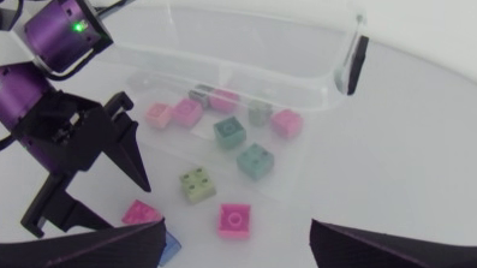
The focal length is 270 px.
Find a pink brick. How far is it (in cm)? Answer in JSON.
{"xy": [234, 212], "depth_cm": 27.9}
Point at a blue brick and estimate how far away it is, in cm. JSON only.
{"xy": [256, 159], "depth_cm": 30.8}
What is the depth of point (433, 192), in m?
0.287
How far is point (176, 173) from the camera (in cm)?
33.4
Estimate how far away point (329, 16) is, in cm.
26.3
